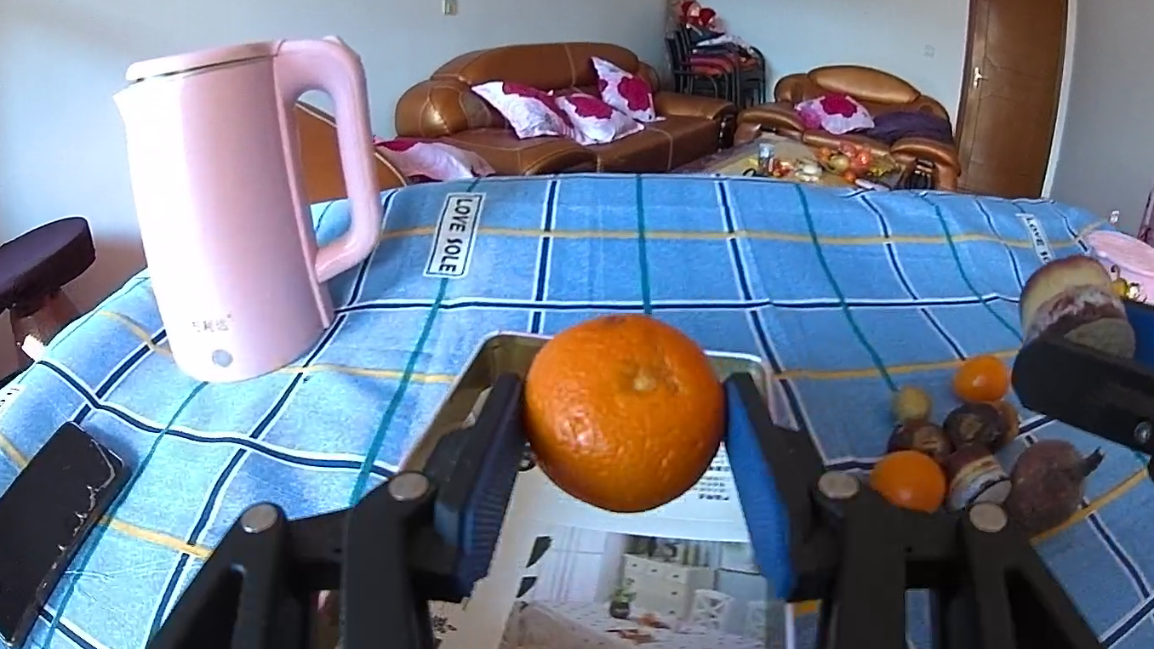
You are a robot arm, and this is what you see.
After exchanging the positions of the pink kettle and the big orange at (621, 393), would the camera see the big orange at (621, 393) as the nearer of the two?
No.
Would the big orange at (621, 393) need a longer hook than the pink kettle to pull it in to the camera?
No.
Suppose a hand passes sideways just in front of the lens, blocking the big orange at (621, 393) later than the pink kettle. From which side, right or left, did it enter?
Left.
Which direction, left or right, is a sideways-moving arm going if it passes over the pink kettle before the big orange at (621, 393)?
Right.
